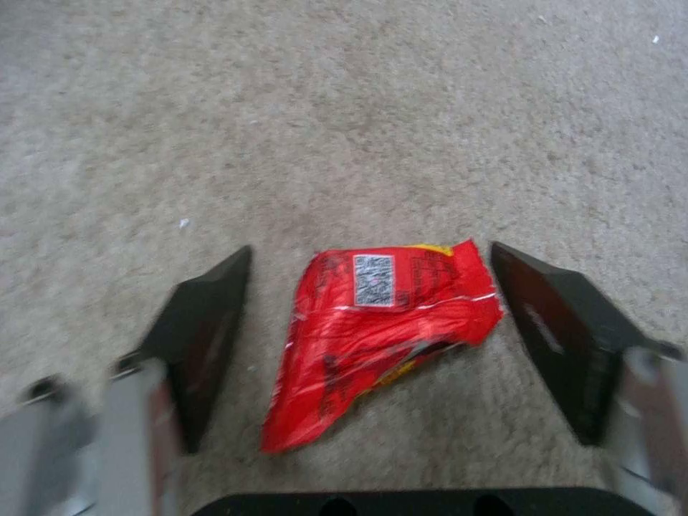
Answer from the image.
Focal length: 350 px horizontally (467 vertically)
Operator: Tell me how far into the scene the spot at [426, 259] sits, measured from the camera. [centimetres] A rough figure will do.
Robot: 14 cm
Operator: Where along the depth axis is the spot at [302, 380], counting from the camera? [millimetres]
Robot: 121 mm
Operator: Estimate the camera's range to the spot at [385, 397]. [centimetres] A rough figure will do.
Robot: 14 cm
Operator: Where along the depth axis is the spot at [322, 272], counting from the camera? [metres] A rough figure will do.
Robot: 0.13 m
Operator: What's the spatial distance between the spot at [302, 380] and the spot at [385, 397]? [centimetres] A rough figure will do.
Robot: 4 cm
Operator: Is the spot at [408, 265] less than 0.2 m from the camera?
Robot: Yes
